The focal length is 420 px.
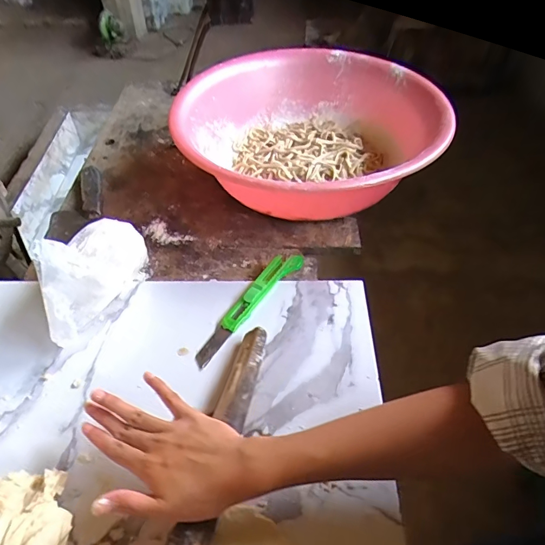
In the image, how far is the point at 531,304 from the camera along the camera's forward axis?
1.586 metres

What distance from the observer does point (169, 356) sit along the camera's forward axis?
475 mm

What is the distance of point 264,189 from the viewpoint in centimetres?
51.5

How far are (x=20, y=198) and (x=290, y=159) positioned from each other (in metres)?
1.510

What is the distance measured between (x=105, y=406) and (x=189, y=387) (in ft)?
0.295

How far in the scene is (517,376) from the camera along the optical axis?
0.288 m

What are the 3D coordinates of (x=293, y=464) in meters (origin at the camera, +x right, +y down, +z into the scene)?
(0.017, 0.148, 0.324)

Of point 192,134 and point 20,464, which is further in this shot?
point 192,134

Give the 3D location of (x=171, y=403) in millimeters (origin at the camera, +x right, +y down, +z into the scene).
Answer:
(-94, 122, 388)

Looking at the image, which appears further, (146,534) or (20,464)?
(20,464)

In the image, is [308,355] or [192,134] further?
[192,134]

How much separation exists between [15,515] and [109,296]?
243mm

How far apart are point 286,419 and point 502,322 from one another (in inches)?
57.77

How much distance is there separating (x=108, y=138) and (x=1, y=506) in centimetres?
66.2

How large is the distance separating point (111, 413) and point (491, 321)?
5.166 ft

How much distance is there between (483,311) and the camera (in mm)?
1620

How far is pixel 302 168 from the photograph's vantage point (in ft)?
2.196

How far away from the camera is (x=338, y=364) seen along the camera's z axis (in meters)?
0.465

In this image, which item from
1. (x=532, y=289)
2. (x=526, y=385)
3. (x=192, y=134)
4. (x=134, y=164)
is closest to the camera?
(x=526, y=385)

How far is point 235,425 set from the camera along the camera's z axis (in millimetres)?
388

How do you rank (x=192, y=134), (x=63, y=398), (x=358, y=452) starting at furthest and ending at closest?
(x=192, y=134) → (x=63, y=398) → (x=358, y=452)

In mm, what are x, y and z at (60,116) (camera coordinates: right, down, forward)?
(-1059, -782, 2092)

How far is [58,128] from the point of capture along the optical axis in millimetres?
2049
